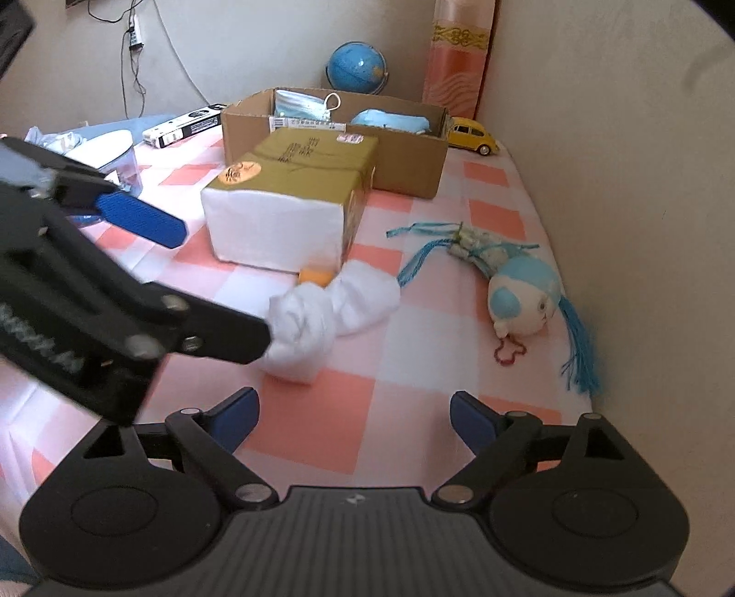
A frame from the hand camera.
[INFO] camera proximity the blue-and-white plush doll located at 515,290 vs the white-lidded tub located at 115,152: blue-and-white plush doll
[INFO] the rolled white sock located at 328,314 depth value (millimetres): 164
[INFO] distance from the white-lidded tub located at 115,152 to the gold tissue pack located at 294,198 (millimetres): 225
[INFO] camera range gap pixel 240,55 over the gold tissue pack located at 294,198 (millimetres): 849
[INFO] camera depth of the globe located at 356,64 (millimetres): 881
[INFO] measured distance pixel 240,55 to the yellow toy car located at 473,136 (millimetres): 1204
